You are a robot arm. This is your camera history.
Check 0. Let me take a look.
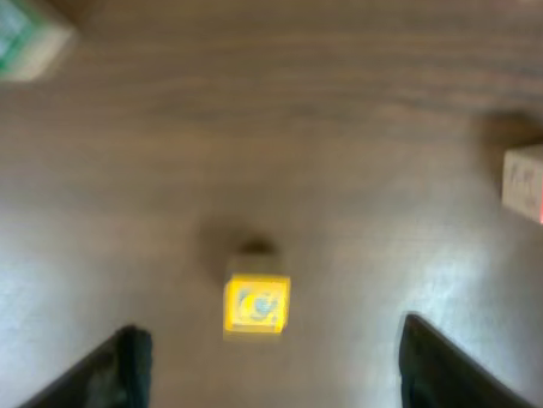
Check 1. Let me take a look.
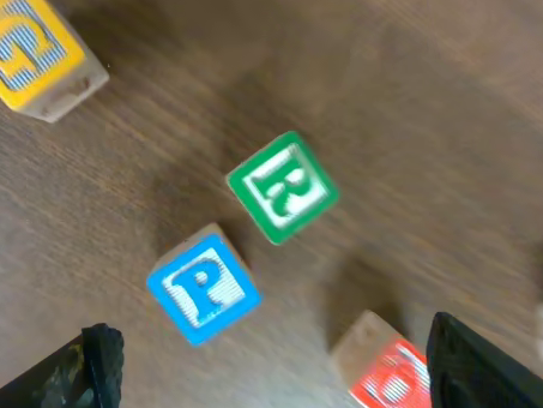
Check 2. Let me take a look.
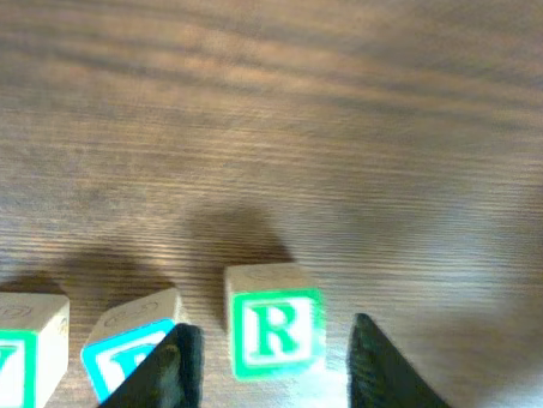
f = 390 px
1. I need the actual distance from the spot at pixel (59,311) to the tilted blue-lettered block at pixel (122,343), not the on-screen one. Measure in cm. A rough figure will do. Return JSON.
{"answer_cm": 3}
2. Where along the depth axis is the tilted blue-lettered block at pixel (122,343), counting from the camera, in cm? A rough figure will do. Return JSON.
{"answer_cm": 12}
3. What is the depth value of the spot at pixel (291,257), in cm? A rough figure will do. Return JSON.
{"answer_cm": 16}
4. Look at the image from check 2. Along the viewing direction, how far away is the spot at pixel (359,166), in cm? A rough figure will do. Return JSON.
{"answer_cm": 16}
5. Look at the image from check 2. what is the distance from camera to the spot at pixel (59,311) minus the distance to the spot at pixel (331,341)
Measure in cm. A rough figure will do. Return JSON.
{"answer_cm": -3}
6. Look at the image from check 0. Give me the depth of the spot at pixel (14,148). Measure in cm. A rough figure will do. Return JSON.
{"answer_cm": 18}
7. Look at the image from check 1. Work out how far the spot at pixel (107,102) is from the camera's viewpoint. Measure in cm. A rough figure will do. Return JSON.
{"answer_cm": 16}
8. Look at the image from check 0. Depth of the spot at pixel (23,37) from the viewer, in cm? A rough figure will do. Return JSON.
{"answer_cm": 17}
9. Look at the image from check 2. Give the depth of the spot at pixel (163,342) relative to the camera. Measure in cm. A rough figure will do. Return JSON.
{"answer_cm": 8}
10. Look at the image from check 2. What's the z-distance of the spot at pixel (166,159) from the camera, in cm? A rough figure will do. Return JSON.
{"answer_cm": 14}
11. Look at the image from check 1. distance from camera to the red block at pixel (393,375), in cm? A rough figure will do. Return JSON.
{"answer_cm": 16}
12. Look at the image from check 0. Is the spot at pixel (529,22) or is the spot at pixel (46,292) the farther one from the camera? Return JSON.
{"answer": "spot at pixel (46,292)"}
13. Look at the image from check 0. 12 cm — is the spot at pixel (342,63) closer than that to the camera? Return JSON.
{"answer": false}
